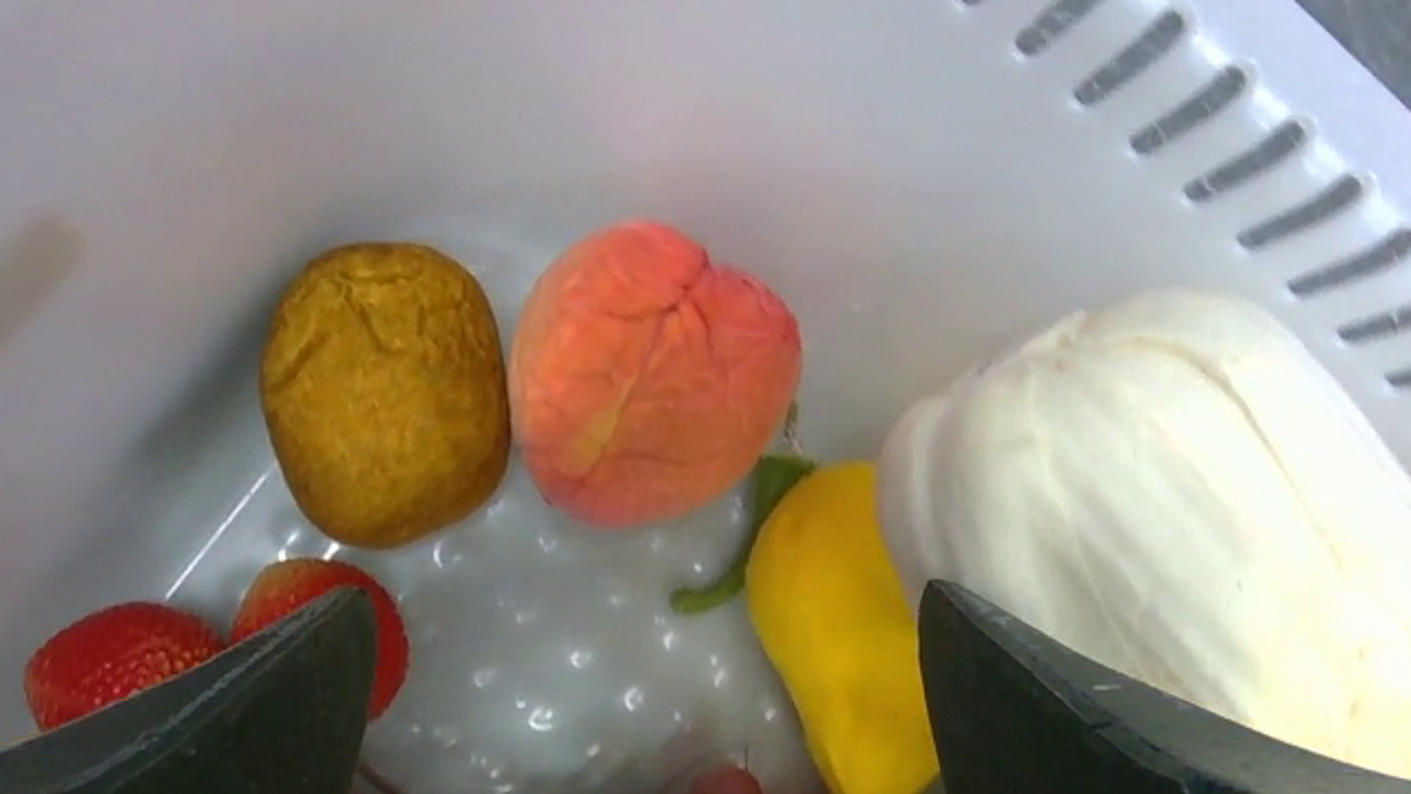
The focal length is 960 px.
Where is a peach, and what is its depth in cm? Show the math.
Position in the image: (657, 350)
Endpoints: (562, 508), (715, 264)
Size in the image = √((715 − 562)² + (508 − 264)²) = 288 px
Real size ≈ 6.1 cm
Distance from the camera = focal length × real size ÷ size in the image = 960 × 6.1 ÷ 288 = 20.3 cm
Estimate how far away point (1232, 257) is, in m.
0.150
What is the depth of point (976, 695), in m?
0.121
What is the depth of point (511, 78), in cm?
19.5
